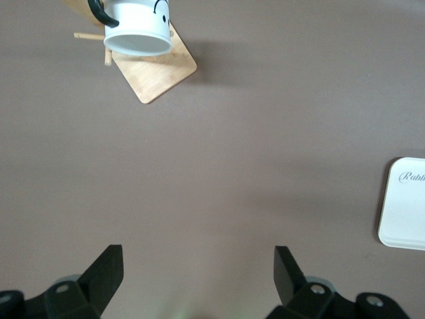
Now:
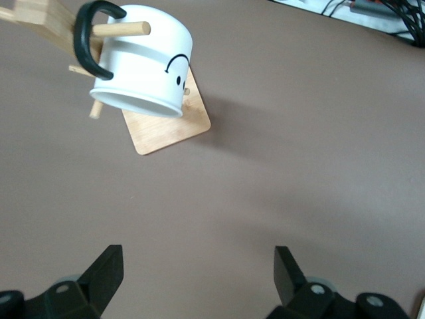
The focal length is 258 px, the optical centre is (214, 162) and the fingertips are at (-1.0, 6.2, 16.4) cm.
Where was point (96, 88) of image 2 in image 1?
[107, 36]
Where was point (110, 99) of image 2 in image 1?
[117, 46]
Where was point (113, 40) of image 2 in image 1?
out of view
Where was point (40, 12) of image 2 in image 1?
out of view
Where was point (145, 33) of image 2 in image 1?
out of view
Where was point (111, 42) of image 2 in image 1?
out of view
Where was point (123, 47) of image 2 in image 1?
out of view
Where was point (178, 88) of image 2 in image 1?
[165, 24]
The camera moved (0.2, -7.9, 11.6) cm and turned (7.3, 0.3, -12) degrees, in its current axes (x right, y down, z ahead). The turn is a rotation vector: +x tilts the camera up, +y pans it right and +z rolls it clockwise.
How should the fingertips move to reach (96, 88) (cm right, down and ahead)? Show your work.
Match in image 1: (107, 36)
Lens distortion: small
With the camera's turn undone = (107, 36) rotated by (-7.3, -0.3, 12) degrees = (135, 56)
Shift in x = 135 - 96 = 39 px
Pixels from centre = 135 - 214 = -79 px
Depth = (focal length · move right - pixels from centre · move ahead) / shift = (258 · 0.2 - (-79) · 11.6) / 39 = (51.6 - (-916.4)) / 39 = 968 / 39 = 24.8 cm
Right of the camera = (x - centre x) · depth / focal length = (96 - 214) · 24.8 / 258 = -11.3 cm
Down from the camera = (y - centre y) · depth / focal length = (88 - 162) · 24.8 / 258 = -7.1 cm
From the fingertips = (right, down, depth) - fingertips = (-11.3, -7.1, 24.8) - (-1.0, 6.2, 16.4) = (-10.3, -13.3, 8.4) cm
Between the fingers? no
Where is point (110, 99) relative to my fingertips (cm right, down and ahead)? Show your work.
Match in image 1: (117, 46)
Lens distortion: small
With the camera's turn undone = (117, 46) rotated by (-7.3, -0.3, 12) degrees = (142, 67)
Shift in x = 142 - 110 = 32 px
Pixels from centre = 142 - 214 = -72 px
Depth = (focal length · move right - pixels from centre · move ahead) / shift = (258 · 0.2 - (-72) · 11.6) / 32 = (51.6 - (-835.2)) / 32 = 886.8 / 32 = 27.7 cm
Right of the camera = (x - centre x) · depth / focal length = (110 - 214) · 27.7 / 258 = -11.2 cm
Down from the camera = (y - centre y) · depth / focal length = (99 - 162) · 27.7 / 258 = -6.8 cm
From the fingertips = (right, down, depth) - fingertips = (-11.2, -6.8, 27.7) - (-1.0, 6.2, 16.4) = (-10.2, -13.0, 11.3) cm
Between the fingers? no
